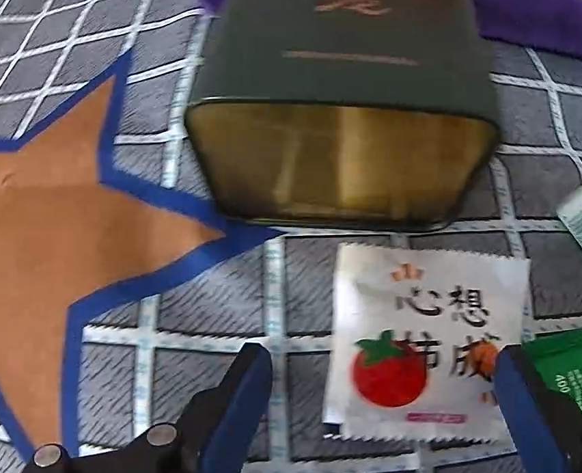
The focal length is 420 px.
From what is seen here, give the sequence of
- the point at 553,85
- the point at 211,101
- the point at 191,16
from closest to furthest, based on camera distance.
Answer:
the point at 211,101, the point at 553,85, the point at 191,16

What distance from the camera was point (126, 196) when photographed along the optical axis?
0.495 ft

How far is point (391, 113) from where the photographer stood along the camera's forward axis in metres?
0.09

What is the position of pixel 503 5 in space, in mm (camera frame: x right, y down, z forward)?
(96, -114, 162)

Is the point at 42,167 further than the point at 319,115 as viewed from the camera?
Yes

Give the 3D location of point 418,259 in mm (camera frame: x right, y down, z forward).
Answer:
(42, 8, 134)

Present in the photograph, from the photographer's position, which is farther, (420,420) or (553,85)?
(553,85)

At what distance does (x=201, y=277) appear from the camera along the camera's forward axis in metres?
0.14

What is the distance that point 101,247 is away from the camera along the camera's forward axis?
14.3 centimetres

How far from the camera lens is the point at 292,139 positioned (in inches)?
4.01

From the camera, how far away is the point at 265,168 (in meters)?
0.12

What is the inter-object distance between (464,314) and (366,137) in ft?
0.22

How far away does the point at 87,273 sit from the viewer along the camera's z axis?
0.14 m

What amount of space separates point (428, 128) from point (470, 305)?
0.211ft

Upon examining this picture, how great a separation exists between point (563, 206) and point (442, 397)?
0.278 ft

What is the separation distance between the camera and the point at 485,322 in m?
0.12

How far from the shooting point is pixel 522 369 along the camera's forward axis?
8.9cm

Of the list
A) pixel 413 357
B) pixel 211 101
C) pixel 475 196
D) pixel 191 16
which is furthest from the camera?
pixel 191 16

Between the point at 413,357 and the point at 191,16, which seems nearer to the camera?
the point at 413,357

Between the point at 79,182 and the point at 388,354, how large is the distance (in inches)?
5.25

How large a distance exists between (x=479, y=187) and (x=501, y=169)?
0.58 inches

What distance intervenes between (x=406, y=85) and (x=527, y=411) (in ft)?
0.26

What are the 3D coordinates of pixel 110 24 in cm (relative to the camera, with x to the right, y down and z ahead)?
(-10.7, -11.5, 19.8)
